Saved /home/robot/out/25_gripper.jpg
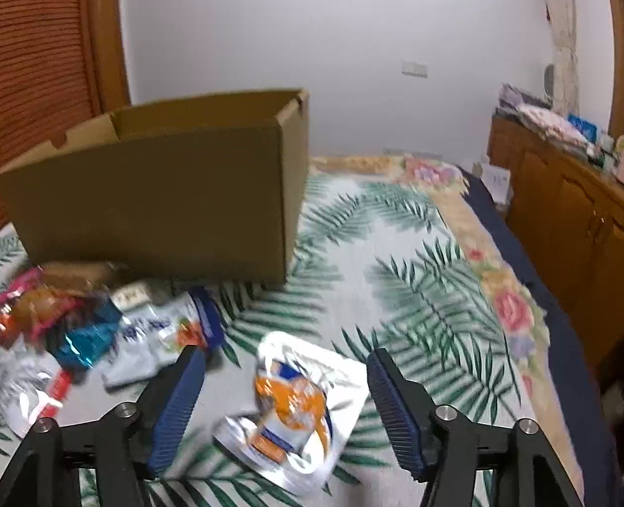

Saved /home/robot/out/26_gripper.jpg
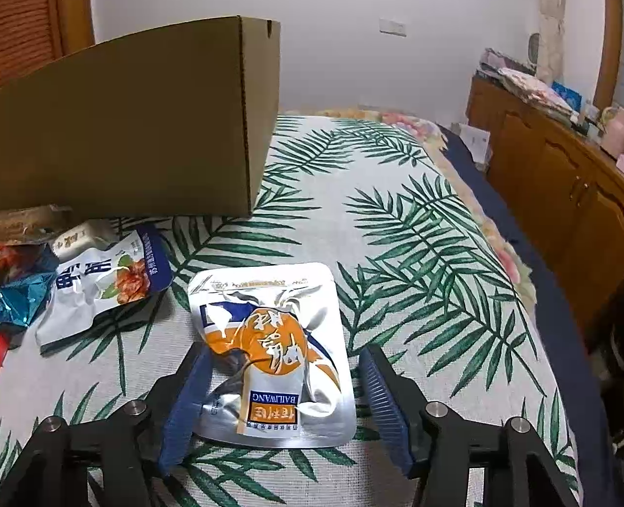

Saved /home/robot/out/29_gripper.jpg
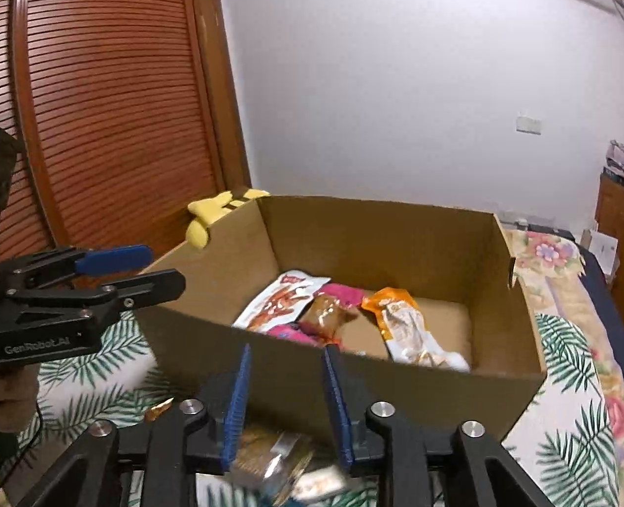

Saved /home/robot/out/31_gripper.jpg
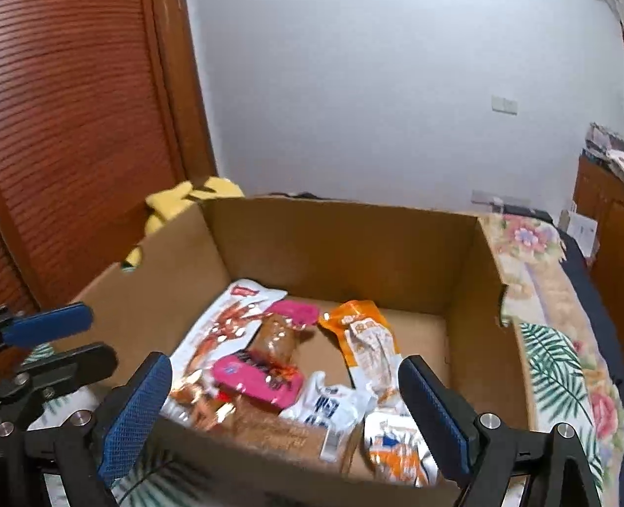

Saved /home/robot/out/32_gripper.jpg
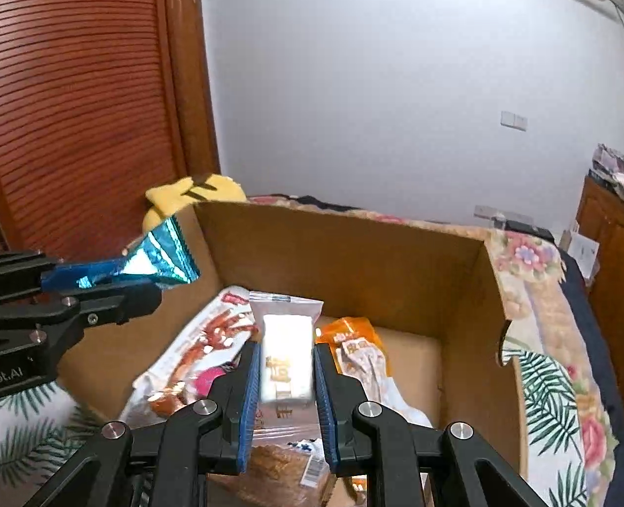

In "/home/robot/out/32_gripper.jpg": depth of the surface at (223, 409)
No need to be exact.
8 cm
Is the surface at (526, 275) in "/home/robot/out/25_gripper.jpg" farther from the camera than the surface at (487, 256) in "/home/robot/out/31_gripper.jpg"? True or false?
true
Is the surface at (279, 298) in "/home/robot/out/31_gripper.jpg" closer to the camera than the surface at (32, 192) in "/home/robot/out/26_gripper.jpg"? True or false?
false
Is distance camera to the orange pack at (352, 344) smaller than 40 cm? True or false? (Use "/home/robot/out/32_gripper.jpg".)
true
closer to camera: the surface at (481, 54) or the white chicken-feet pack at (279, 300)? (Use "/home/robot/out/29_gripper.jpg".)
the white chicken-feet pack at (279, 300)
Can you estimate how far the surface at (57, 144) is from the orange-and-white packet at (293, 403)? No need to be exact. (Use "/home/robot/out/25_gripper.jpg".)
39 cm
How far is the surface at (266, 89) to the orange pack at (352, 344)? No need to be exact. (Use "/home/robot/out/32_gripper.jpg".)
191 cm
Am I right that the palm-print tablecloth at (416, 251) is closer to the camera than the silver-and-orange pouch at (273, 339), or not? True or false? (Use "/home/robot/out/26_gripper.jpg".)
false
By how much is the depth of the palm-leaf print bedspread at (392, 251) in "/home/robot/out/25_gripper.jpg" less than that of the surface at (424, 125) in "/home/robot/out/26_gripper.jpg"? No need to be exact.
84 cm
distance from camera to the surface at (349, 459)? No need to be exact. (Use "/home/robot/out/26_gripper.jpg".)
9 cm
